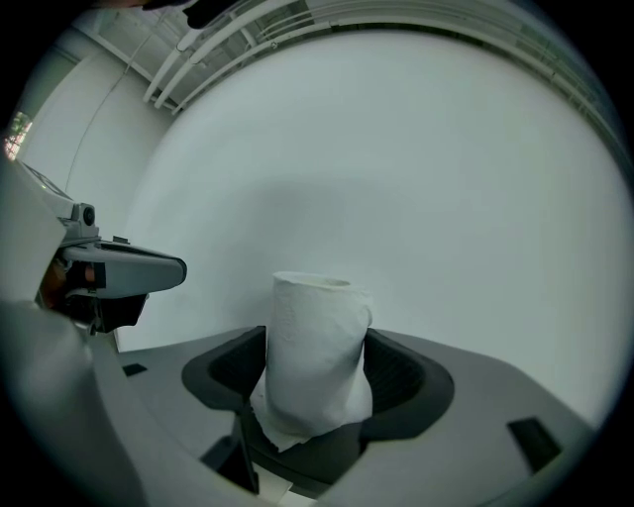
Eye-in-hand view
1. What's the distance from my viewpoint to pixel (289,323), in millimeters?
73 millimeters
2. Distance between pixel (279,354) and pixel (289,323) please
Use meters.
0.02 meters
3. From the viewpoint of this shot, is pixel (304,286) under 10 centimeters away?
Yes
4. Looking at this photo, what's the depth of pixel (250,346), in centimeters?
7 centimeters
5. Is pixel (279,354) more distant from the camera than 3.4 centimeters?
Yes
